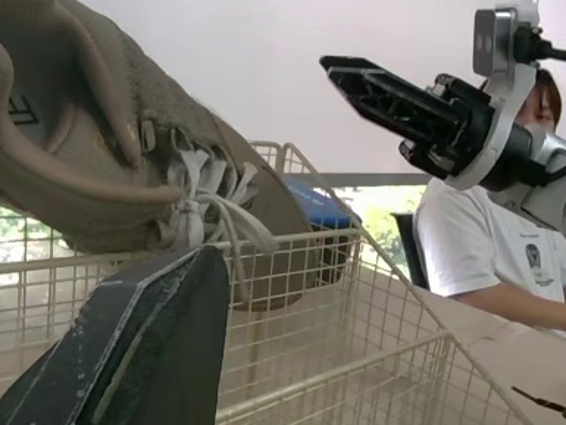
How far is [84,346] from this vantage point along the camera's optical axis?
6.6 centimetres

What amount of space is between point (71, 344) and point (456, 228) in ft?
3.11

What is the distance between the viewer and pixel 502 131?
33.9 cm

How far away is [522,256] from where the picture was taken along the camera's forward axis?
972 mm

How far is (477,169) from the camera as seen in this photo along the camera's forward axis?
0.35 metres

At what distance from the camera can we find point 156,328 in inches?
2.73

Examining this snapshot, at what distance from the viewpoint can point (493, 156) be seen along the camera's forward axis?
13.42 inches

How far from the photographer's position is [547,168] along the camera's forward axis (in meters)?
0.36

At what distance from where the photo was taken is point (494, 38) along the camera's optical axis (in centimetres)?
33.4

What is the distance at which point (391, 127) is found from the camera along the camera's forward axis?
337mm

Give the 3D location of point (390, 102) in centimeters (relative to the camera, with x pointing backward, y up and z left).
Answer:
(-32.9, 6.4, -6.2)

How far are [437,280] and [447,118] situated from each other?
67.2 centimetres

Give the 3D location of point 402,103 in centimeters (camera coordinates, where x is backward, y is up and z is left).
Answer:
(-33.2, 6.3, -6.9)

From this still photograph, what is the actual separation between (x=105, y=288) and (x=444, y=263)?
93.4 cm

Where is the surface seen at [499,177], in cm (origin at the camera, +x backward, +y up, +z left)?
(-36.3, 2.3, -14.0)
